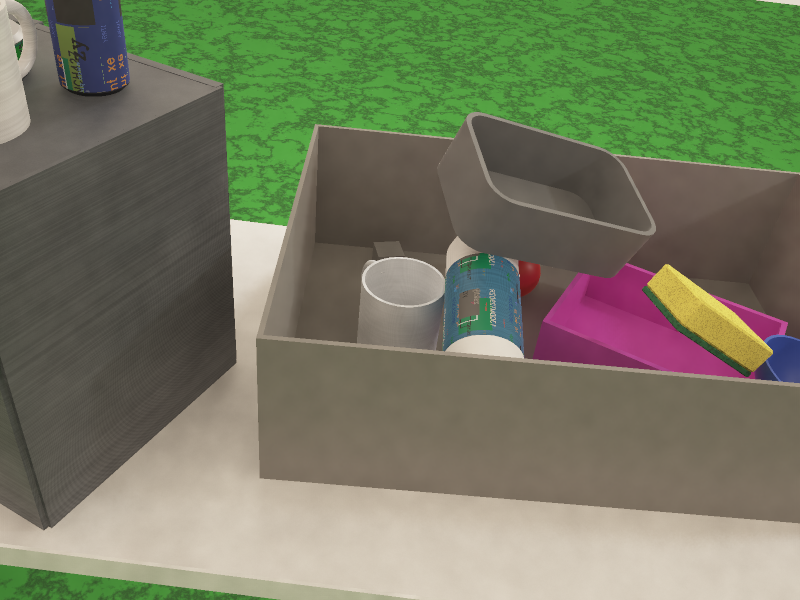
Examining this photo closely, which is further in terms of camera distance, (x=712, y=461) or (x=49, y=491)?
(x=712, y=461)

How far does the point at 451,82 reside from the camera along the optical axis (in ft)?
10.714

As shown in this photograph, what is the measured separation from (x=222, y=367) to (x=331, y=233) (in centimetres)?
27.8

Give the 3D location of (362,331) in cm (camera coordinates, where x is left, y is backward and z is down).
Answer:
(4.0, -80.8, 3.3)

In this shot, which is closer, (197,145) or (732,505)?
(197,145)

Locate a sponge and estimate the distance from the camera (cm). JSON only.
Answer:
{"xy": [706, 321], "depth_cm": 67.4}

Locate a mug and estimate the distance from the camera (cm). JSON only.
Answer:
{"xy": [400, 290], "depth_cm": 85.1}

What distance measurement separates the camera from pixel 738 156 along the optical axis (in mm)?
2940

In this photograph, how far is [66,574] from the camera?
1.305 metres

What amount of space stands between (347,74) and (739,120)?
167.7 cm

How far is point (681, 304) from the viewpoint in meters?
0.681

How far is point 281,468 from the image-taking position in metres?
0.692

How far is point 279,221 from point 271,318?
165.3 cm

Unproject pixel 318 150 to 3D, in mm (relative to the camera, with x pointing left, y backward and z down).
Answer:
(100, -933, -183)

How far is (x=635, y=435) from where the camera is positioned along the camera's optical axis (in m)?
0.653

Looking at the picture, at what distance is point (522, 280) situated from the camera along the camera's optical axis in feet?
3.012

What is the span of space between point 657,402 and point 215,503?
0.391 metres

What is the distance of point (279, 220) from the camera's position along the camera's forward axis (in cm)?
226.4

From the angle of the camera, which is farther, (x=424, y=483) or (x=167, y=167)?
(x=424, y=483)
